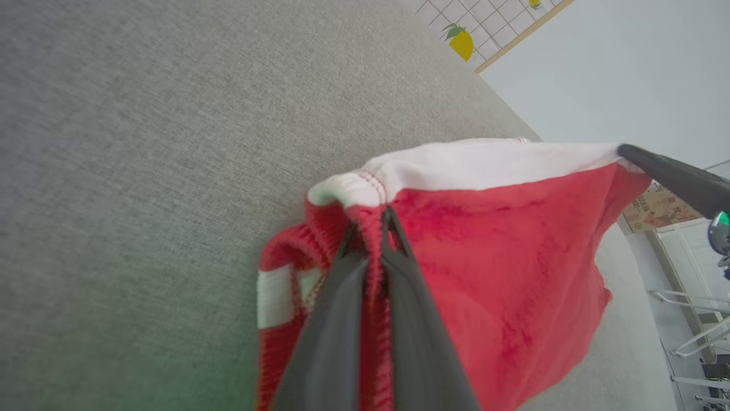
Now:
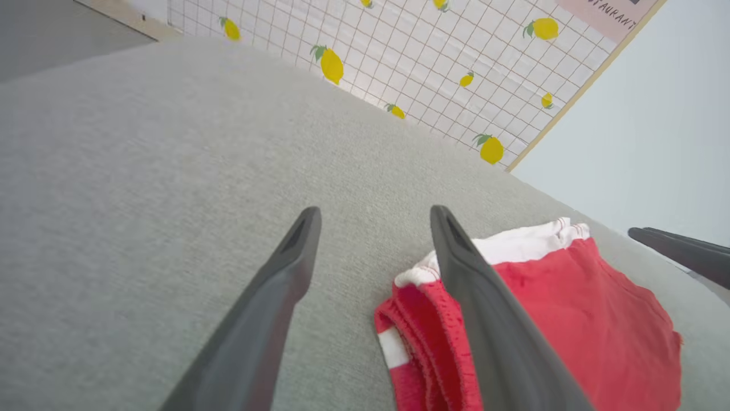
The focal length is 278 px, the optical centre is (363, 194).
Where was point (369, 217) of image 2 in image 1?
[255, 81]
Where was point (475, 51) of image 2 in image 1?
out of view
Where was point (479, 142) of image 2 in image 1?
[449, 35]
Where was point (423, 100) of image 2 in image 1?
out of view
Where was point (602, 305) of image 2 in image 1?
[544, 243]
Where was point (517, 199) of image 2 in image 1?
[480, 103]
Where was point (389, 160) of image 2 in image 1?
[317, 0]
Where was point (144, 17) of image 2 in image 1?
out of view
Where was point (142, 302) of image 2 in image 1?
out of view
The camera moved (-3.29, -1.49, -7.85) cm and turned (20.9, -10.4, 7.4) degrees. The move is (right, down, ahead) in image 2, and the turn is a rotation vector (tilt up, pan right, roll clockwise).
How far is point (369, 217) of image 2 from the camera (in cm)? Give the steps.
Same point in image 1: (255, 81)
Lens distortion: small
Without the rotation = (255, 81) rotated by (-20.9, 10.4, -7.4) degrees = (309, 201)
Disparity in x = 309 - 369 = -60 px
Pixels from centre = 309 - 363 = -54 px
Depth = (focal length × move right - pixels from centre × move ahead) / disparity = (278 × (-3.29) - (-54) × (-7.85)) / (-60) = (-914.62 - 423.9) / (-60) = -1338.52 / (-60) = 22.3 cm
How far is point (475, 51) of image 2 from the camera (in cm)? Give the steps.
Same point in image 1: out of view, so can't triangulate
Depth ≈ 75.2 cm
